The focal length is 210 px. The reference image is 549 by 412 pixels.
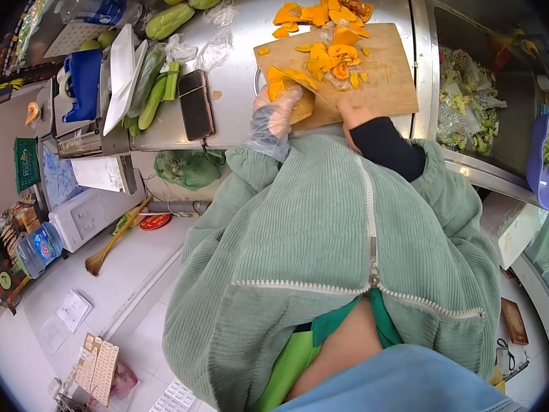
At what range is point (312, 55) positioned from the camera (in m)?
0.312

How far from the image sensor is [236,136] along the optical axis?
0.448 meters

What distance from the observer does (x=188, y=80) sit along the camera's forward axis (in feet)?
1.476

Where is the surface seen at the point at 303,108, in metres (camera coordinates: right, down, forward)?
(0.049, -0.167, 0.330)

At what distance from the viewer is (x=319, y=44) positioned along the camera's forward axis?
30.4cm

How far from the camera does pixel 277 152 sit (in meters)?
0.332

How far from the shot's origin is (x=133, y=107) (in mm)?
376

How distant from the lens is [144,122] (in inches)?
17.75

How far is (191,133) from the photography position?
459 millimetres

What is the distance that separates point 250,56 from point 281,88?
134 mm

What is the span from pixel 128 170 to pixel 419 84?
31.88 inches

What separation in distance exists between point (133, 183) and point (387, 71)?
751mm

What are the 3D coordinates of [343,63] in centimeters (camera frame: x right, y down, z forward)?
(12.5, -26.0, 30.6)

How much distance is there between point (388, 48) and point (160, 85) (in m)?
0.511

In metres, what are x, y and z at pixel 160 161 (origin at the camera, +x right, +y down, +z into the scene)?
(-0.717, -0.279, 1.174)

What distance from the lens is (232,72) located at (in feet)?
1.258

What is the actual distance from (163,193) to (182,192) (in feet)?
0.702

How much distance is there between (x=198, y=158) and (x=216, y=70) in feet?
3.084
